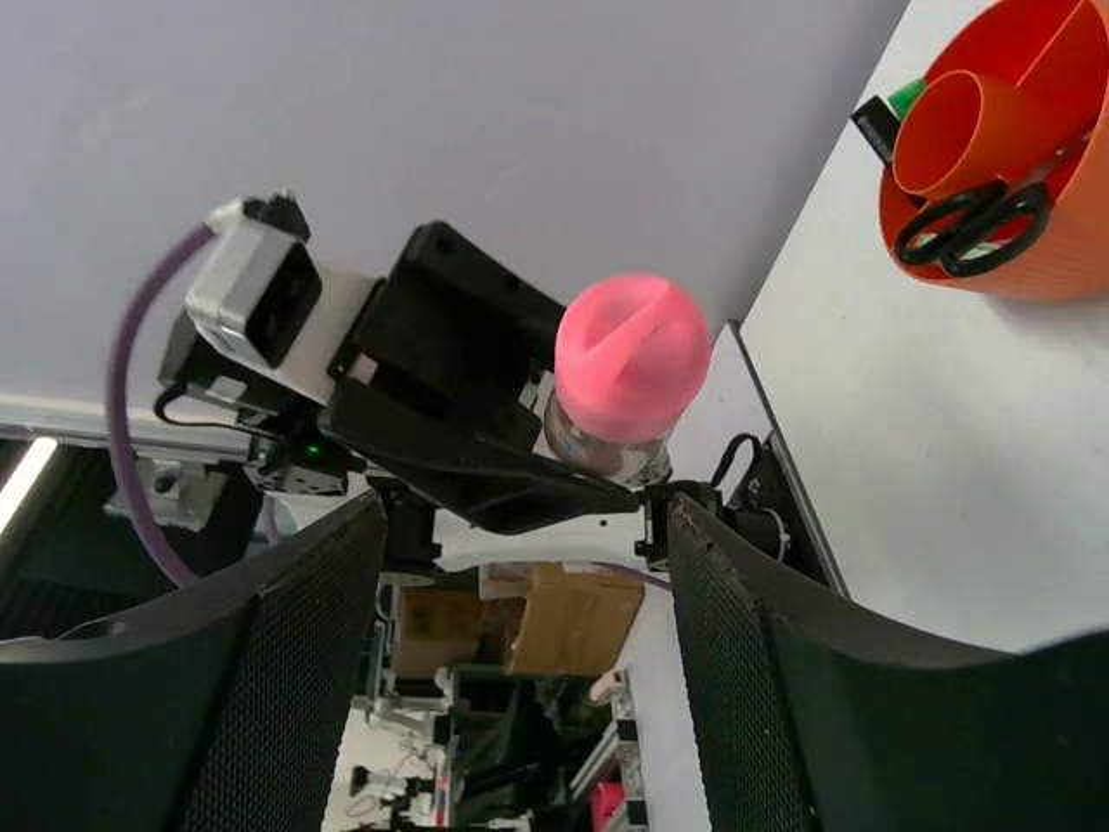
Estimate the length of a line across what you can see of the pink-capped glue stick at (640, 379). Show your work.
True span ≈ 3.9 cm
Endpoints: (555, 348), (691, 398)
Apparent span = √((691 - 555)² + (398 - 348)²) = 145 px
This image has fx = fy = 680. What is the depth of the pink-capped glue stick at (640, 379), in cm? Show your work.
Depth = focal length × true span / apparent span = 680 × 3.9 / 145 = 18.3 cm
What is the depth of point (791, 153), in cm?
70.3
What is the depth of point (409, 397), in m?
0.297
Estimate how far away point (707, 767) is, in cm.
11.1
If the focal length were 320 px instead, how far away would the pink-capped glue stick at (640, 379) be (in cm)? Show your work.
Depth = focal length × true span / apparent span = 320 × 3.9 / 145 = 8.6 cm
